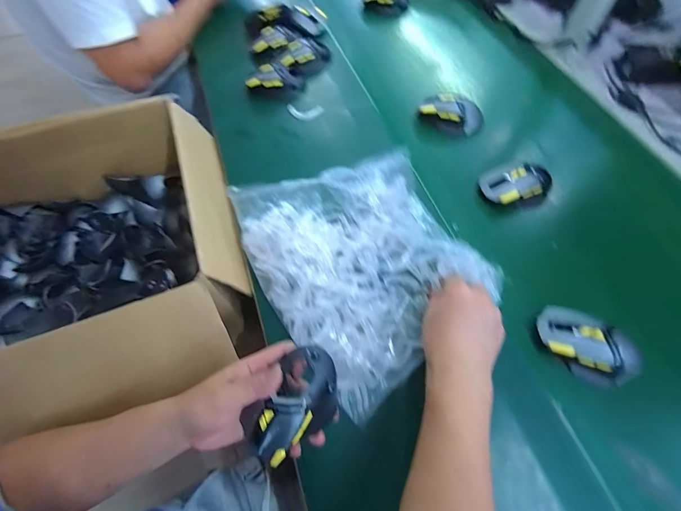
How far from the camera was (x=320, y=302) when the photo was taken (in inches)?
17.36

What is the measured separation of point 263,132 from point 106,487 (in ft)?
1.796

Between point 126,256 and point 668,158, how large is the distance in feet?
3.039

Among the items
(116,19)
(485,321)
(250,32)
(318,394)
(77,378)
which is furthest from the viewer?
(250,32)

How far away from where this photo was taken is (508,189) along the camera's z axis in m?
0.516

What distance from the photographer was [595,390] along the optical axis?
17.38 inches

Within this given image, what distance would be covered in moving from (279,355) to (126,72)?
0.732 m

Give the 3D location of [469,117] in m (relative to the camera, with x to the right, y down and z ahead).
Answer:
(0.231, -0.247, 0.603)

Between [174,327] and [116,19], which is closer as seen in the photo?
[174,327]

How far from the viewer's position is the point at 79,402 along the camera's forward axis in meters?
0.399

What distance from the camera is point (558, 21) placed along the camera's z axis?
2.472 feet

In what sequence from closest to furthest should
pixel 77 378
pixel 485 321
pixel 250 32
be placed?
pixel 485 321 < pixel 77 378 < pixel 250 32

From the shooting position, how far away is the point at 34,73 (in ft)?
6.755

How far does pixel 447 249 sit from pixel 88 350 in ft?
1.531

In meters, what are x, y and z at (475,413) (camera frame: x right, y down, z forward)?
(0.123, 0.144, 0.306)

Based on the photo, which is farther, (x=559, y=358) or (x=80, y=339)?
(x=559, y=358)

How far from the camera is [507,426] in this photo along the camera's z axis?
414 millimetres

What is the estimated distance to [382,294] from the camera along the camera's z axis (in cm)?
45.2

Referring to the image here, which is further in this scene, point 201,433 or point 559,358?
point 559,358

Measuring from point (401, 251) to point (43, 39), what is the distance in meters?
0.849

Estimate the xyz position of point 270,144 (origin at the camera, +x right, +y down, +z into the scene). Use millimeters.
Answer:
(-127, -201, 613)

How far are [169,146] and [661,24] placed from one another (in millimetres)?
1065

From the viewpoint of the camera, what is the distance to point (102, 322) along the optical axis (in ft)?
1.250
